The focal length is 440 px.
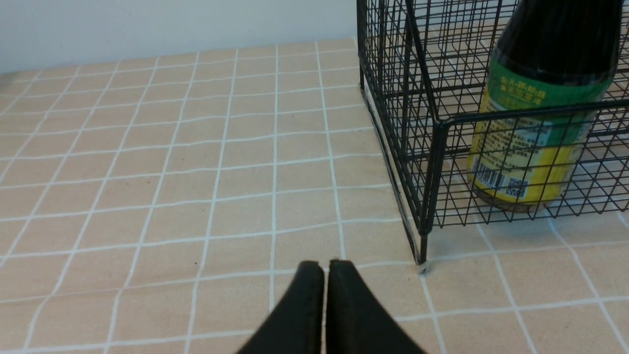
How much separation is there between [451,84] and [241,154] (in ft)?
0.743

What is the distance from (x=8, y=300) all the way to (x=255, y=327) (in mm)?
166

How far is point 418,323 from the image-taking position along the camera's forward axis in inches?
10.23

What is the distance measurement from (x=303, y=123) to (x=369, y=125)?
0.063m

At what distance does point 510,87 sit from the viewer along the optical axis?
0.245 m

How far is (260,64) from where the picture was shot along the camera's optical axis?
0.520 metres

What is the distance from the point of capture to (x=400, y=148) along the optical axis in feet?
1.053

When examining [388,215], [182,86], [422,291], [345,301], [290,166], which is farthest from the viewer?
[182,86]

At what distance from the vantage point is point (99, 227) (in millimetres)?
335

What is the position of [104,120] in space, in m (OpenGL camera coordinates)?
(-0.212, 0.062, -0.447)

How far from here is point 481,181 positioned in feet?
0.993

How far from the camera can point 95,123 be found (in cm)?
44.4

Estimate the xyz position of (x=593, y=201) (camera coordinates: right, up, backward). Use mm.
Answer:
(202, -14, -325)

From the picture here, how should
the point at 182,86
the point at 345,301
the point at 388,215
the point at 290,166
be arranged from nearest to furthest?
the point at 345,301 < the point at 388,215 < the point at 290,166 < the point at 182,86

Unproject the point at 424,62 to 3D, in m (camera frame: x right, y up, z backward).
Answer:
(0.056, 0.063, -0.233)

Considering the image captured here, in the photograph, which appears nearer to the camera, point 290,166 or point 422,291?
point 422,291

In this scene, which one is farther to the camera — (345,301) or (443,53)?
(443,53)

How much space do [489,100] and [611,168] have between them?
156mm

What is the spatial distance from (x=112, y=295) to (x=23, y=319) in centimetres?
5.3

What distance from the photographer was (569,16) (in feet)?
0.699

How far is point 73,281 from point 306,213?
0.538 feet

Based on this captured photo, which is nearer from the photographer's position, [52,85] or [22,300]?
[22,300]

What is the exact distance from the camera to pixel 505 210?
0.311 metres
